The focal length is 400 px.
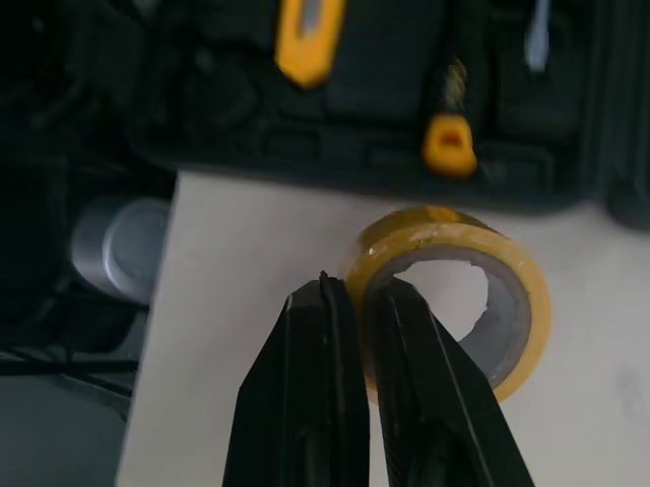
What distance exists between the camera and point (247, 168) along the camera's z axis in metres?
0.161

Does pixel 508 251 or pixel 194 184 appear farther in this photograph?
pixel 194 184

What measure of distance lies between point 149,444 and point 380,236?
150 mm

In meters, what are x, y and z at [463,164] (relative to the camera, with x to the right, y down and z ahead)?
(0.050, -0.029, 0.145)

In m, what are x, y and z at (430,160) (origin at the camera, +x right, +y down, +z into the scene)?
(0.039, -0.031, 0.149)

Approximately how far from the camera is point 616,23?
5.34 inches

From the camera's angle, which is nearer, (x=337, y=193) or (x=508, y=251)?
(x=508, y=251)

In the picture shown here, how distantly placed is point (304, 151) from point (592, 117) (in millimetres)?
104

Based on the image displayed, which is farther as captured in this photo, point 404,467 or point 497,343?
point 497,343

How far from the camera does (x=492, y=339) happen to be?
9.6 cm

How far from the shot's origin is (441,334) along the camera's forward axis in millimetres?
74

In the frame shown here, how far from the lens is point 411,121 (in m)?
0.154

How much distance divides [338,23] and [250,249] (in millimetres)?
101

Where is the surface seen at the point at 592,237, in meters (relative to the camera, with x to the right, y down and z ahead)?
(0.096, -0.002, 0.142)

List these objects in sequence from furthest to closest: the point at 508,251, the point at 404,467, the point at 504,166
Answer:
the point at 504,166 > the point at 508,251 > the point at 404,467

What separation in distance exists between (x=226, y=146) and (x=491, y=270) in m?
0.126

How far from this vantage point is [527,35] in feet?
0.481

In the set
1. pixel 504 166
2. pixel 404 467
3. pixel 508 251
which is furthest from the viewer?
pixel 504 166

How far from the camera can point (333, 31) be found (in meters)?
0.165

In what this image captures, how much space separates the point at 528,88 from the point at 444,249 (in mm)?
97

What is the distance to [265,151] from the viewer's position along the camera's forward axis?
168mm

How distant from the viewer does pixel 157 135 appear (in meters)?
0.173
